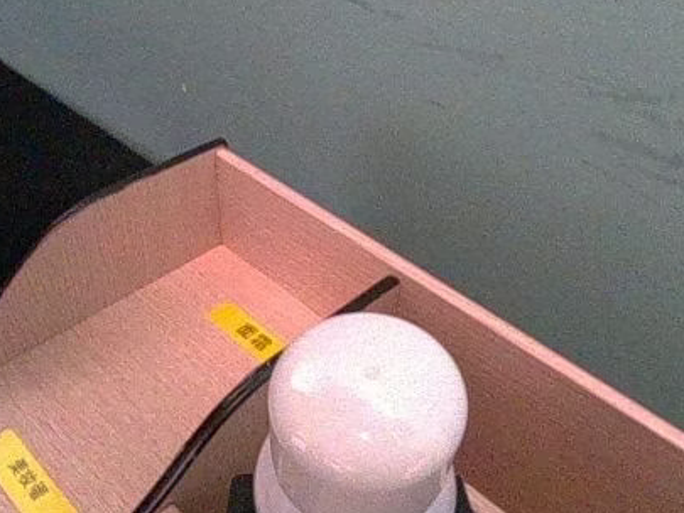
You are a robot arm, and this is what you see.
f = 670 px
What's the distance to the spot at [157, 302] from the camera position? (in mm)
295 millimeters
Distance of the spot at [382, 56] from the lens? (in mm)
332 millimeters
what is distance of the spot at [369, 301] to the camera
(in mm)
235 millimeters
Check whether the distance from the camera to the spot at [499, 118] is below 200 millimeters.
nope
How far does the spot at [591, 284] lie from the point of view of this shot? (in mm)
311 millimeters
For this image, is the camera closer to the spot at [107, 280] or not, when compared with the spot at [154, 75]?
yep
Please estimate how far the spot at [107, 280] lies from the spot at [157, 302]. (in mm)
24 millimeters
